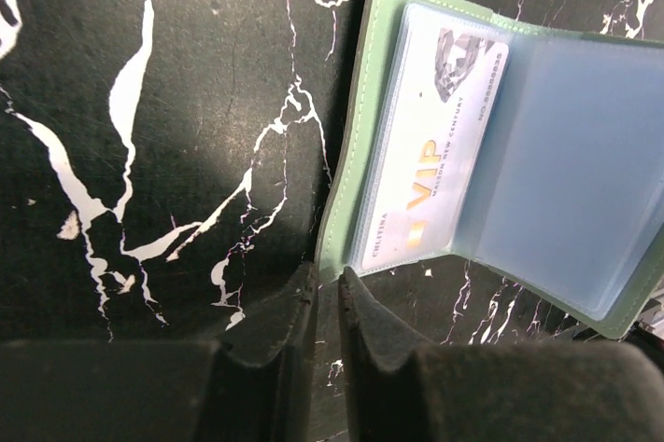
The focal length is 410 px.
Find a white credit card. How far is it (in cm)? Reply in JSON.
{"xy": [448, 63], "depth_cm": 13.7}
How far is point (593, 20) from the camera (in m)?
0.18
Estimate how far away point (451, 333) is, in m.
0.24
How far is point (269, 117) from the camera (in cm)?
11.8
